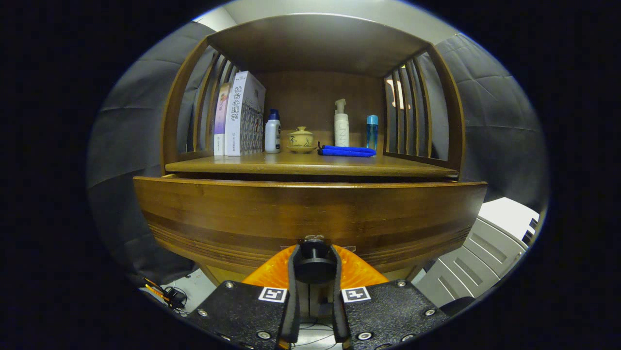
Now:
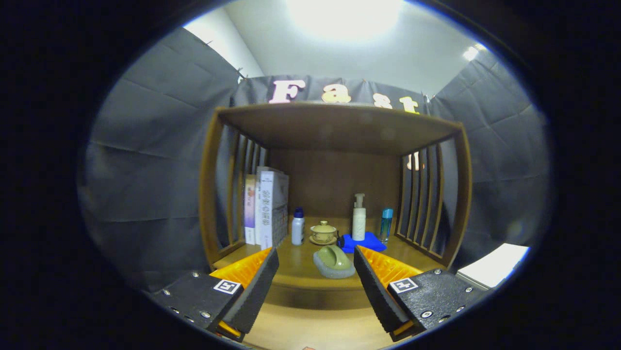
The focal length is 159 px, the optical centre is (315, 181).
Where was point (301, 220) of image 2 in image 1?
[275, 122]
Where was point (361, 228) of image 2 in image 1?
[344, 134]
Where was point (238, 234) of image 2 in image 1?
[206, 143]
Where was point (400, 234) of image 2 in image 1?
[390, 151]
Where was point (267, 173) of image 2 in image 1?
[241, 73]
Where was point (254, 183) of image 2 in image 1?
[228, 89]
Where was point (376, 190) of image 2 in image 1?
[359, 106]
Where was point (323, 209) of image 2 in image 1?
[302, 123]
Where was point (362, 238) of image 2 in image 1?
[345, 144]
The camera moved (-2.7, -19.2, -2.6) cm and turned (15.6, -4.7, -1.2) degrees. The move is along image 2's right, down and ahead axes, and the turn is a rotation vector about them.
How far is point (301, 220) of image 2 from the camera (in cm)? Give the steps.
Same point in image 1: (275, 122)
Lens distortion: too large to triangulate
Estimated depth ≈ 44.0 cm
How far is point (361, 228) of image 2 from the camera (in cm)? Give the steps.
Same point in image 1: (344, 134)
Lens distortion: too large to triangulate
Estimated depth ≈ 46.5 cm
